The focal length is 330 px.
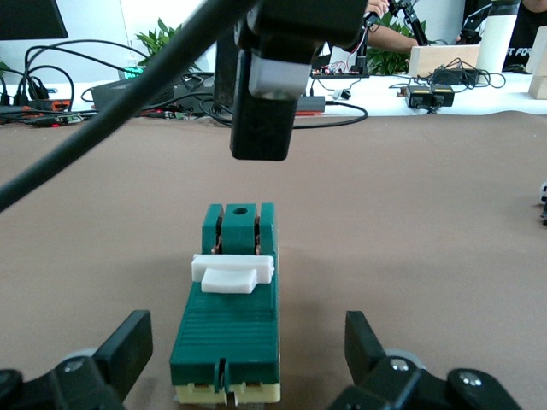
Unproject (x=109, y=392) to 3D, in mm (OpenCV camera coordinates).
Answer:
(-44, 48, 86)

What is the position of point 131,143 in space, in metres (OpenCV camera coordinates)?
(-0.216, -0.097, 0.493)

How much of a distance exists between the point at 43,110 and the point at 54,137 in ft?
0.68

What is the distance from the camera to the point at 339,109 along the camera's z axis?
2.193 ft

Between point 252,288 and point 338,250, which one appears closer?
point 252,288

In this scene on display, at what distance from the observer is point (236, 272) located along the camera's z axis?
0.15 metres

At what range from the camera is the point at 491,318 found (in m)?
0.18

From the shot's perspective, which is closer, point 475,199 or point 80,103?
point 475,199

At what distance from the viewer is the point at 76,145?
102 millimetres

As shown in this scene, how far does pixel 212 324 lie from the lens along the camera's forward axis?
0.15m

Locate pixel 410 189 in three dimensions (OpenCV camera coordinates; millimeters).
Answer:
(135, -20, 332)

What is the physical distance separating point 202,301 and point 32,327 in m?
0.11

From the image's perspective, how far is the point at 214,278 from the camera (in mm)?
148

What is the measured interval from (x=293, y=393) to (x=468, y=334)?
9.8cm

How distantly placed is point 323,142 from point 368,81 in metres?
0.70

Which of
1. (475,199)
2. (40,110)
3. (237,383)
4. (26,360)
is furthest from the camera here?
(40,110)

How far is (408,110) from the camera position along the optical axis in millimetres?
685

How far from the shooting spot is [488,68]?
3.201 ft

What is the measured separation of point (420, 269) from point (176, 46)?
0.668ft

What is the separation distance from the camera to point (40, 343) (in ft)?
0.58

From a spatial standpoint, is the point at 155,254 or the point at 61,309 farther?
the point at 155,254

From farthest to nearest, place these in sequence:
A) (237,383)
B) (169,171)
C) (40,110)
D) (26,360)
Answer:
(40,110)
(169,171)
(26,360)
(237,383)

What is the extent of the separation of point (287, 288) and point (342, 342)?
0.165 feet
